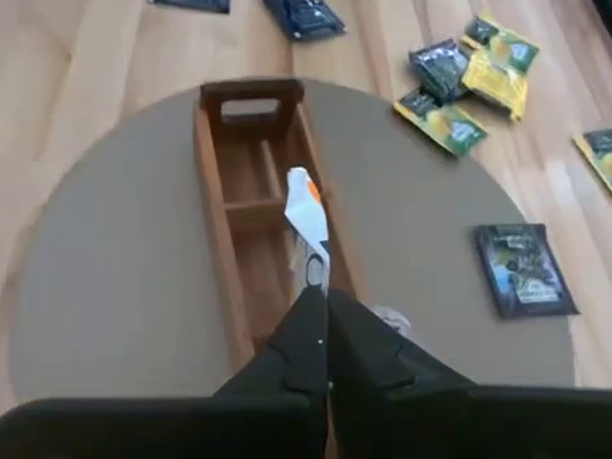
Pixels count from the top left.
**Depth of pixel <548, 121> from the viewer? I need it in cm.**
43.4 cm

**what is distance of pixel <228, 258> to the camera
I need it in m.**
0.241 m

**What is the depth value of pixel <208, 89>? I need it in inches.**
10.6 in

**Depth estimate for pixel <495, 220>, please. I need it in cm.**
36.1 cm

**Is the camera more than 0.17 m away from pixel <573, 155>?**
yes

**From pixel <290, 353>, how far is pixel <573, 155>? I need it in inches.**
17.4 in

